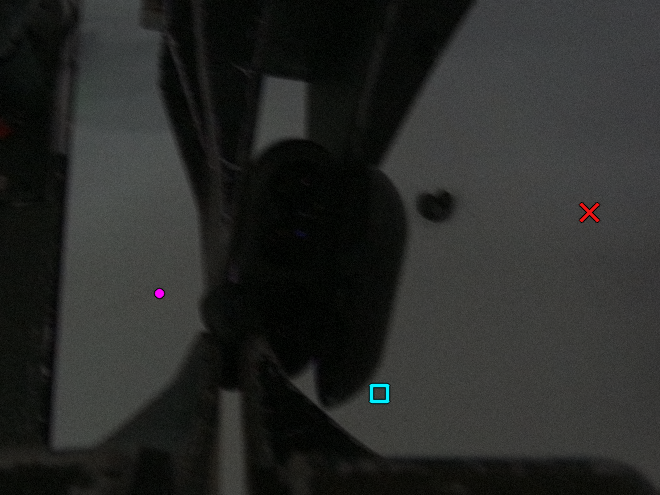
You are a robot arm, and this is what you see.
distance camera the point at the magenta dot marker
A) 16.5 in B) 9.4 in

A) 16.5 in

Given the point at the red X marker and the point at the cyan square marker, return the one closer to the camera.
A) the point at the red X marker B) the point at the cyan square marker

B) the point at the cyan square marker

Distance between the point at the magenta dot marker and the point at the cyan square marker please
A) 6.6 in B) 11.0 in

A) 6.6 in

